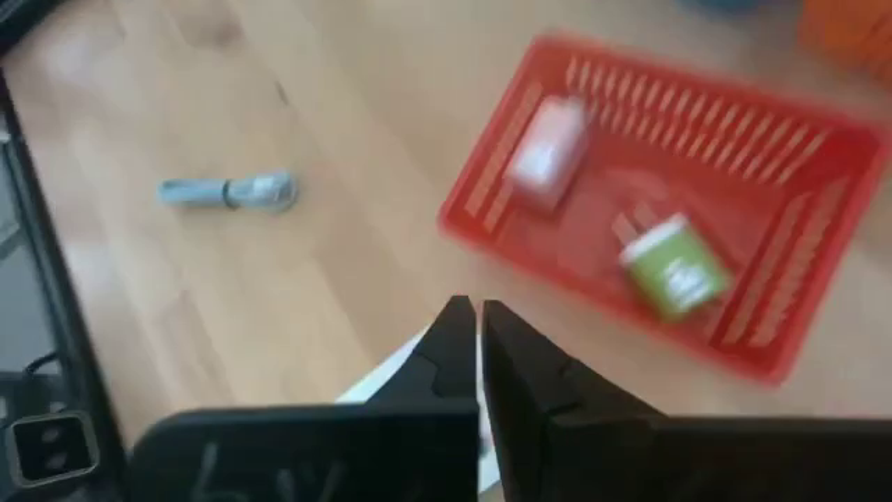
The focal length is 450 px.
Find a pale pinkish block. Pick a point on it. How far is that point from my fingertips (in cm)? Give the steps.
Where the fingertips would meet: at (489, 325), depth ≈ 10.9 cm
Pale pinkish block: at (547, 134), depth ≈ 22.7 cm
Forward = object depth - fingertip depth = 22.7 - 10.9 = 11.8 cm
Right of the fingertips ≈ 4.0 cm
Down from the fingertips ≈ -7.6 cm
Distance = √(forward² + right² + down²) = √(11.8² + 4.0² + (-7.6)²) = 14.6 cm
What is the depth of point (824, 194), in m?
0.191
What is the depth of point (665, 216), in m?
0.240
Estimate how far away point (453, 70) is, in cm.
30.2
